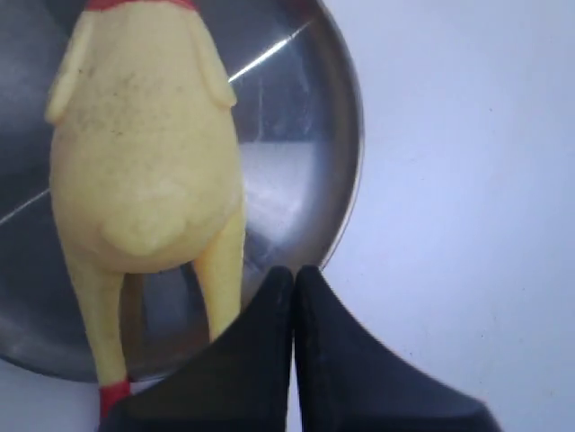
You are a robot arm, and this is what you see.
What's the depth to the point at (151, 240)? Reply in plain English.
15.3 cm, roughly.
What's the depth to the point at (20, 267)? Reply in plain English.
24.4 cm, roughly.
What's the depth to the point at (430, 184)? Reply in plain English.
27.6 cm, roughly.
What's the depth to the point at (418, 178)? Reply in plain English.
27.5 cm, roughly.
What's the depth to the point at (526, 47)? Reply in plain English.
29.0 cm, roughly.
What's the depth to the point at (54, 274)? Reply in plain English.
24.6 cm, roughly.
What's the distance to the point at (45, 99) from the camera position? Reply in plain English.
About 24.9 cm.
